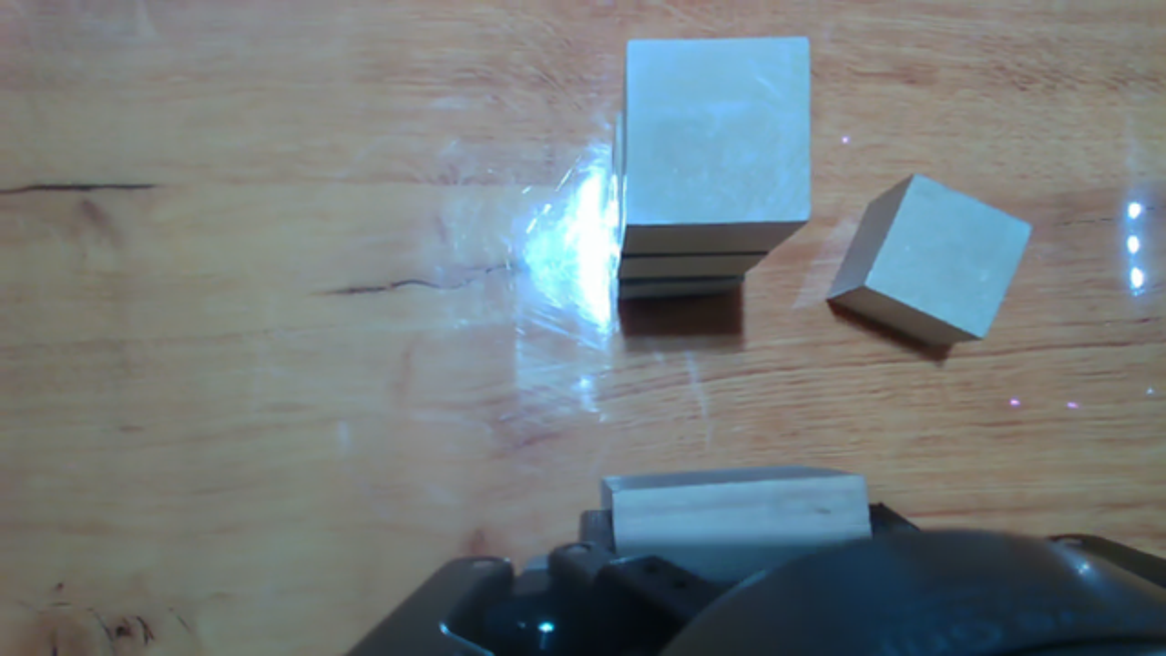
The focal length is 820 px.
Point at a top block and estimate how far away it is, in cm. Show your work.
Pixel: (715, 146)
Endpoints: (712, 40), (715, 251)
Apparent span = sqrt((715 - 712)**2 + (251 - 40)**2) = 211 px
Real span ~ 7.1 cm
Distance = focal length * real span / apparent span = 820 * 7.1 / 211 = 27.6 cm
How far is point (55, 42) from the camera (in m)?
0.44
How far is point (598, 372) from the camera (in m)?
0.43
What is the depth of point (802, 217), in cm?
25.7
